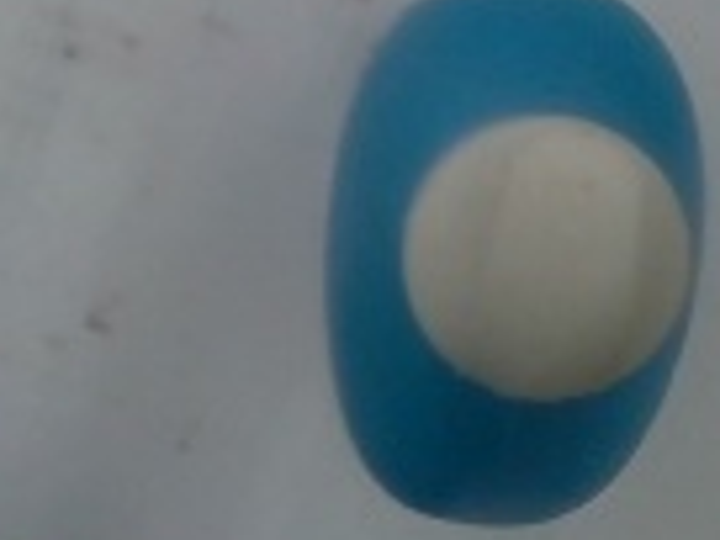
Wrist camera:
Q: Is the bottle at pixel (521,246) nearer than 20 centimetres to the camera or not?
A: Yes
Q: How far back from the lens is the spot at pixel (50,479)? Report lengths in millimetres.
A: 337 millimetres
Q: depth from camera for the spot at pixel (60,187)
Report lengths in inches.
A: 12.6 inches
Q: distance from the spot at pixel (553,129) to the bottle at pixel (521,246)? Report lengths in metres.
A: 0.013 metres
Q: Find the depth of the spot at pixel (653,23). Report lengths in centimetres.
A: 31.1 centimetres
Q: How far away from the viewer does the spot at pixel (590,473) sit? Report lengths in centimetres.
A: 16.6 centimetres
